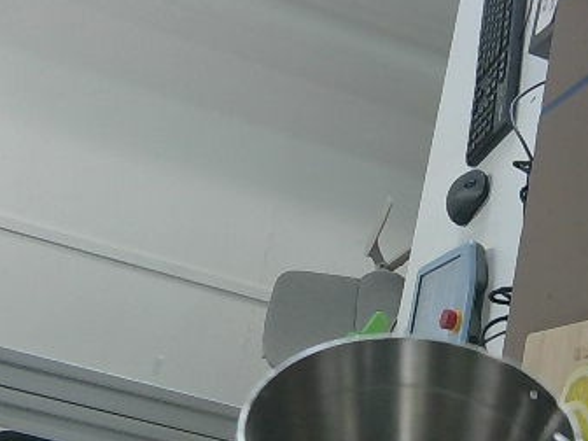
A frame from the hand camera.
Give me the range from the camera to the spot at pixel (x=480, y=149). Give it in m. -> 1.28 metres
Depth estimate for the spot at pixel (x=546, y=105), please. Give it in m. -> 0.85 metres
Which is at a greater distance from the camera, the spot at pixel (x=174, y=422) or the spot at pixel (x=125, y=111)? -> the spot at pixel (x=125, y=111)
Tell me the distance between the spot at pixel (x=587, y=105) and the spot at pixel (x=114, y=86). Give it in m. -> 2.25 metres
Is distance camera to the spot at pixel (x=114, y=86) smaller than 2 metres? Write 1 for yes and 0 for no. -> 0
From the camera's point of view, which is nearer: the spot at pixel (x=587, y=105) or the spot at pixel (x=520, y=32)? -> the spot at pixel (x=587, y=105)
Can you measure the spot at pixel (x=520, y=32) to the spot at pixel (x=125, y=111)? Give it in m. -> 1.77 metres
